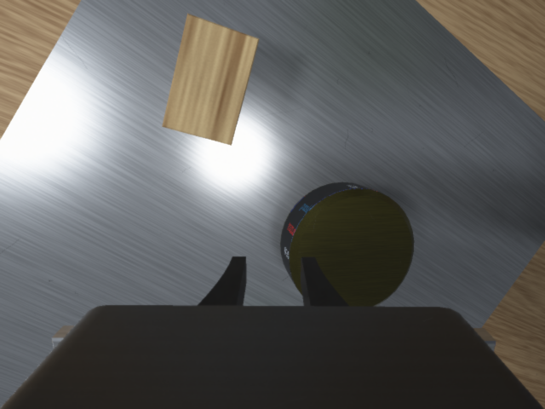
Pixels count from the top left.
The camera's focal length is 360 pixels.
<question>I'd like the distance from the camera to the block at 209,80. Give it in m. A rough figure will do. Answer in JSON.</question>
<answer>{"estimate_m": 0.17}</answer>
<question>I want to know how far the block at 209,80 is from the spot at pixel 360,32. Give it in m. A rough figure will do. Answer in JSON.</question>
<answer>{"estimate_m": 0.12}</answer>
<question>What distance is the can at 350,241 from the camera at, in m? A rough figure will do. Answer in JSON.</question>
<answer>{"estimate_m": 0.22}</answer>
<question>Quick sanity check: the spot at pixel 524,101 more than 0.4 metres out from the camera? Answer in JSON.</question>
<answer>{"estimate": false}</answer>
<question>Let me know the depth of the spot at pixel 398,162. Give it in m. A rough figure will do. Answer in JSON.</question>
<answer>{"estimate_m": 0.26}</answer>
